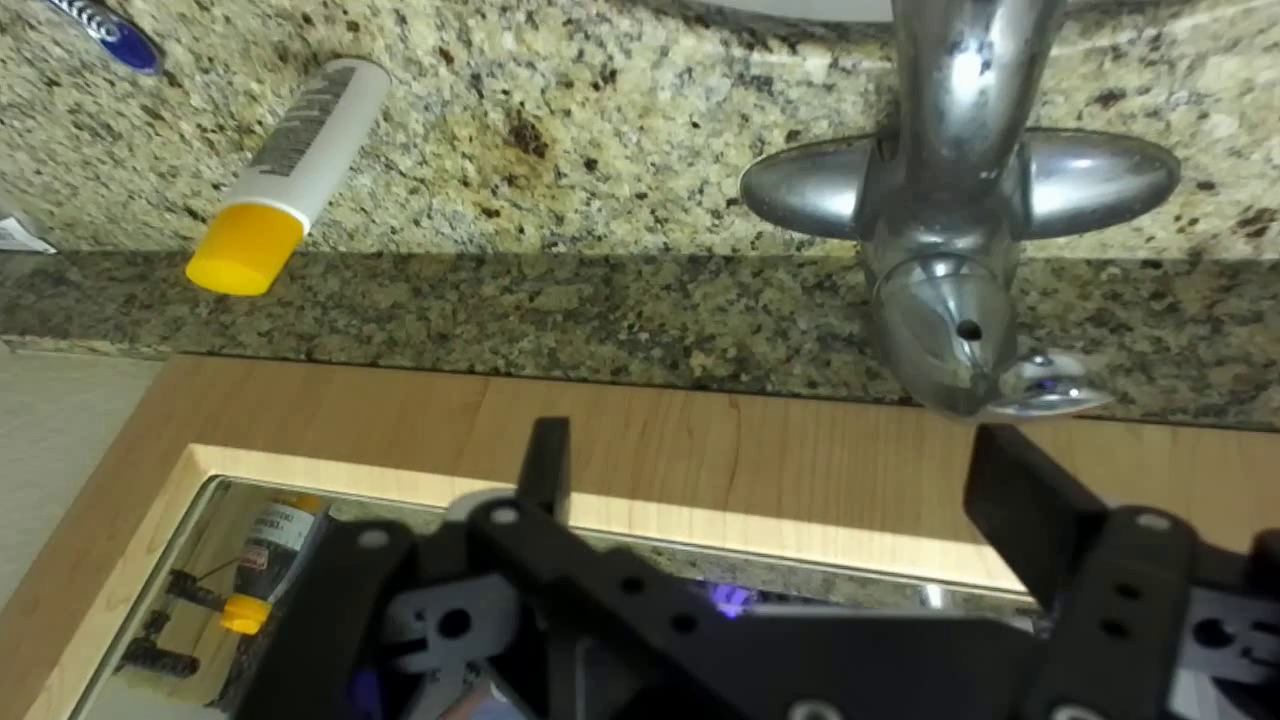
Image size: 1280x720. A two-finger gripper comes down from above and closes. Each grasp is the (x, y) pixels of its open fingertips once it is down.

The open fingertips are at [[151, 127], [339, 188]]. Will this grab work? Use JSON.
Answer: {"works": false, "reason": "misses"}

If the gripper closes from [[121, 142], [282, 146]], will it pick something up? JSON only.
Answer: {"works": false, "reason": "misses"}

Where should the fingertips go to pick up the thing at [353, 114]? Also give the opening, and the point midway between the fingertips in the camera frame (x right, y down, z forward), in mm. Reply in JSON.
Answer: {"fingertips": [[189, 204], [339, 233]], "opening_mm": 63, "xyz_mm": [-144, -55, 280]}

